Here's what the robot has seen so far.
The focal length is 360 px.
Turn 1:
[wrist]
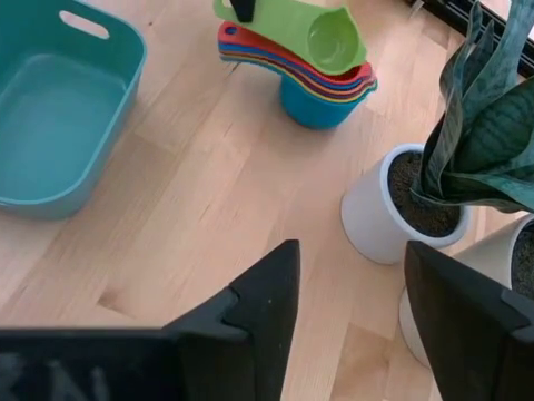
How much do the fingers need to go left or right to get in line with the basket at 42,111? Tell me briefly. It's 8.9in to the left.
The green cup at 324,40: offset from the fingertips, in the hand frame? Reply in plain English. 0.3in to the left, 3.0in up and 9.9in forward in the hand's frame.
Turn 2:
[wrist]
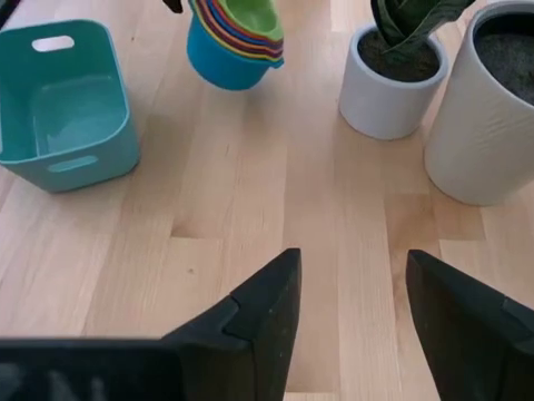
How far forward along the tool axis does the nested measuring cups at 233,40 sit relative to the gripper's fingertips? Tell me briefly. About 8.8in, forward only.
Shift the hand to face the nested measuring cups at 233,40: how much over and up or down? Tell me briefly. The move is 3.2in to the left and 3.0in up.
